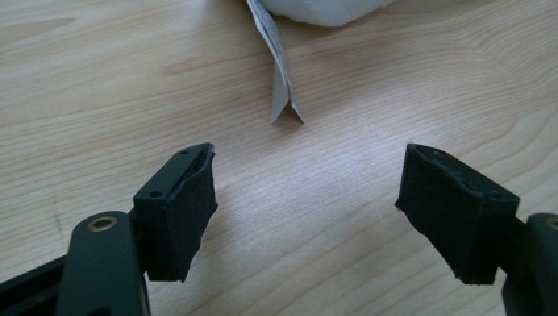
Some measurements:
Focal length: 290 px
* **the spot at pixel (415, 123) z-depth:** 13.8 cm.
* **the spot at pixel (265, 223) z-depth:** 11.4 cm.
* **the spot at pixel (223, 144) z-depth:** 12.7 cm.
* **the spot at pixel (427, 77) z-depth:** 15.1 cm.
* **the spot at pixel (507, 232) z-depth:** 6.6 cm.
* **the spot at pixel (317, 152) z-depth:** 12.9 cm.
